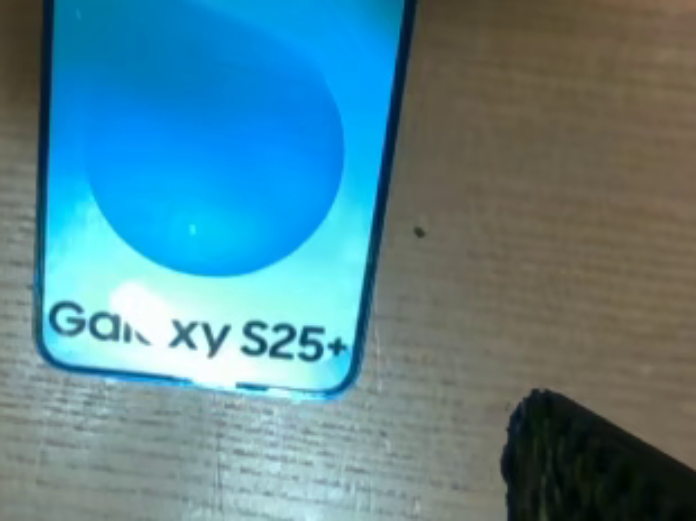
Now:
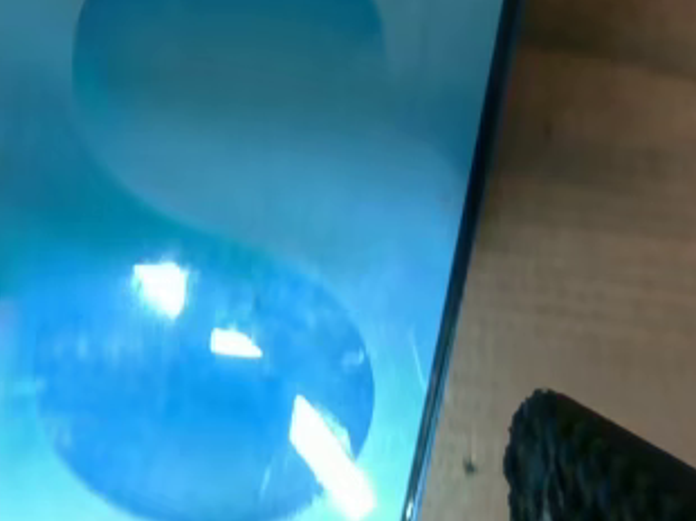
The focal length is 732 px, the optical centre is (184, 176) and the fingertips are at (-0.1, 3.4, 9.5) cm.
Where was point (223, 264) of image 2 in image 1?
[232, 49]
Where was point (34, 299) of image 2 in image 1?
[93, 78]
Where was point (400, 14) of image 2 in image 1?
out of view
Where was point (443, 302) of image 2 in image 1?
[392, 78]
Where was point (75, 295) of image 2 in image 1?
[125, 74]
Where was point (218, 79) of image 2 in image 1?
out of view
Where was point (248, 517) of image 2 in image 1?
[250, 265]
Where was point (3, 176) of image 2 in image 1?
out of view
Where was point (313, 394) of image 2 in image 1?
[298, 155]
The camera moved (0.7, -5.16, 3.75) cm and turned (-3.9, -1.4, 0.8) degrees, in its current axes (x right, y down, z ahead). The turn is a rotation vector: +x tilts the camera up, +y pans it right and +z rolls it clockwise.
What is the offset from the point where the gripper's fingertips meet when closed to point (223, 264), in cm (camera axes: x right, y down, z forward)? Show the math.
Match in image 1: (232, 49)
Lens distortion: small
With the camera's turn undone = (232, 49) rotated by (3.9, 1.4, -0.8) degrees = (249, -4)
Parallax in y = -4 - 264 = -268 px
Pixels from centre = -4 - 176 = -180 px
Depth = (focal length * move down - pixels from centre * move ahead) / parallax = (732 * (-5.16) - (-180) * 3.75) / (-268) = (-3777.12 - (-675)) / (-268) = -3102.12 / (-268) = 11.6 cm
Right of the camera = (x - centre x) * depth / focal length = (223 - 184) * 11.6 / 732 = 0.6 cm
Down from the camera = (y - centre y) * depth / focal length = (264 - 176) * 11.6 / 732 = 1.4 cm
From the fingertips = (right, down, depth) - fingertips = (0.6, 1.4, 11.6) - (-0.1, 3.4, 9.5) = (0.7, -2.0, 2.1) cm
Between the fingers? no
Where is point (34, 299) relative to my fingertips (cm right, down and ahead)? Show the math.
Match in image 1: (93, 78)
Lens distortion: small
With the camera's turn undone = (93, 78) rotated by (3.9, 1.4, -0.8) degrees = (108, 28)
Parallax in y = 28 - 299 = -271 px
Pixels from centre = 28 - 176 = -148 px
Depth = (focal length * move down - pixels from centre * move ahead) / parallax = (732 * (-5.16) - (-148) * 3.75) / (-271) = (-3777.12 - (-555)) / (-271) = -3222.12 / (-271) = 11.9 cm
Right of the camera = (x - centre x) * depth / focal length = (34 - 184) * 11.9 / 732 = -2.4 cm
Down from the camera = (y - centre y) * depth / focal length = (299 - 176) * 11.9 / 732 = 2.0 cm
From the fingertips = (right, down, depth) - fingertips = (-2.4, 2.0, 11.9) - (-0.1, 3.4, 9.5) = (-2.3, -1.4, 2.4) cm
Between the fingers? no
